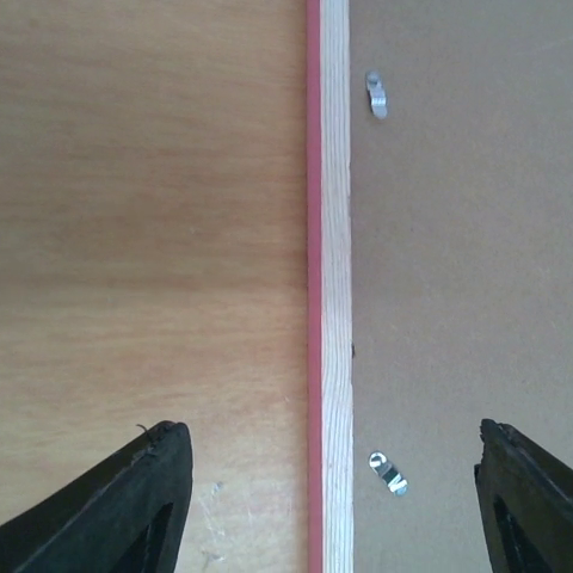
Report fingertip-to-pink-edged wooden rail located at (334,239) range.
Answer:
12.7 centimeters
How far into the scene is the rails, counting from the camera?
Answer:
22.6 centimeters
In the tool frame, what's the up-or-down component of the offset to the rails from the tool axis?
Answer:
Up 5.5 centimeters
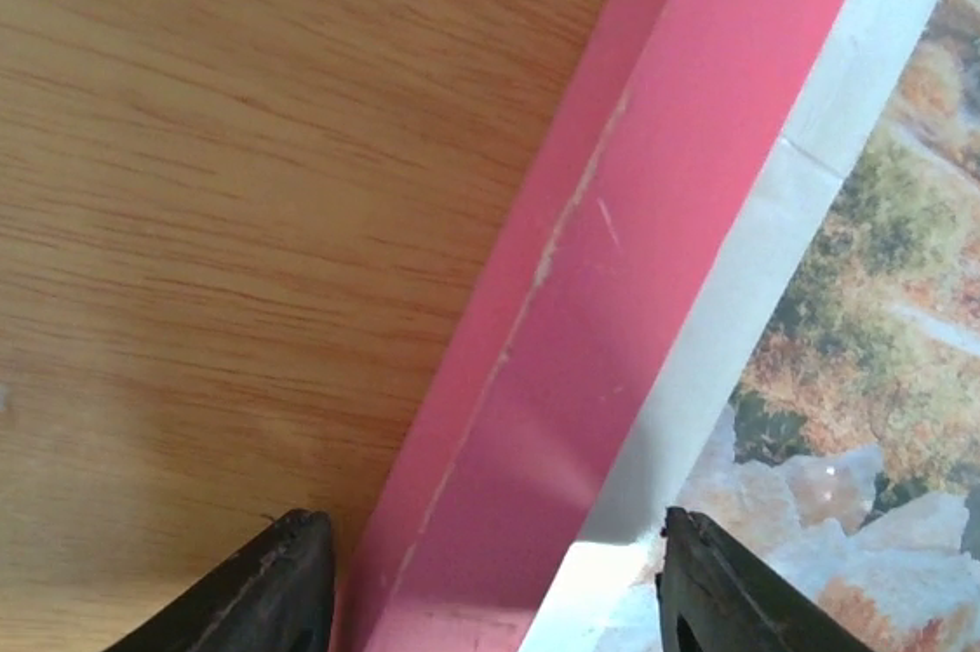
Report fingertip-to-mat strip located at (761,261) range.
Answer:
5.6 centimeters
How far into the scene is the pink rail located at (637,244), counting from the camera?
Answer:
8.2 centimeters
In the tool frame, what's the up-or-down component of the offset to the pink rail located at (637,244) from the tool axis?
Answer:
Up 4.3 centimeters
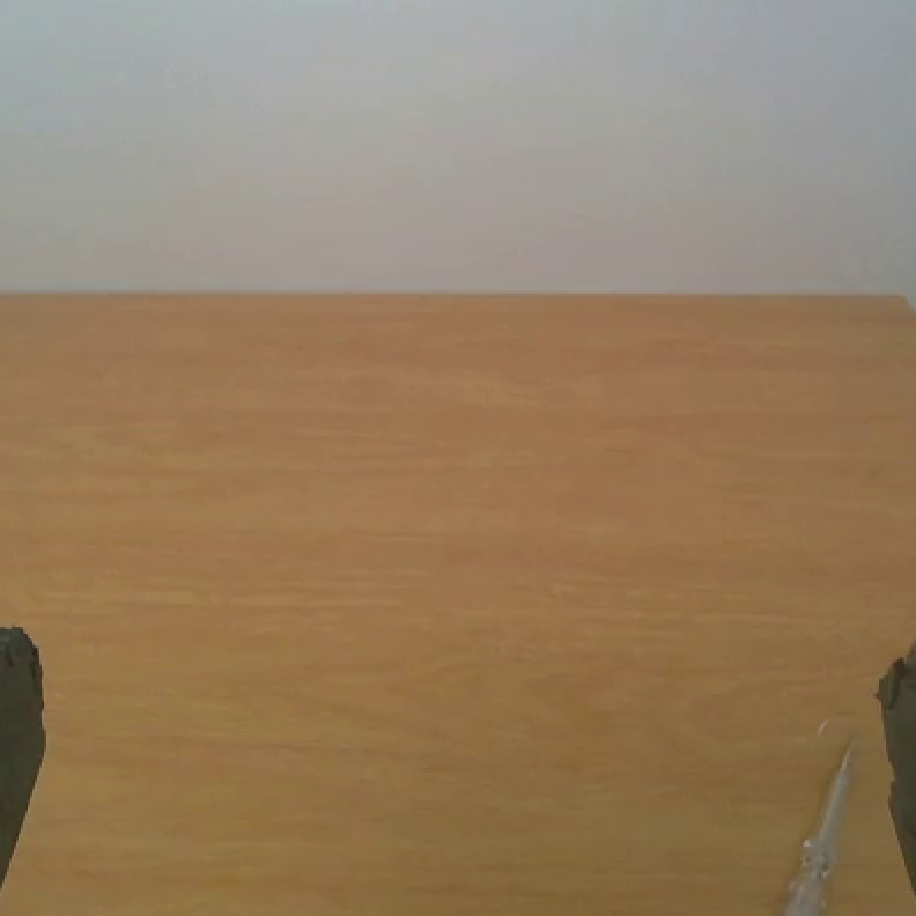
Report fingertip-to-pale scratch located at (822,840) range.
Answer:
35.7 centimeters
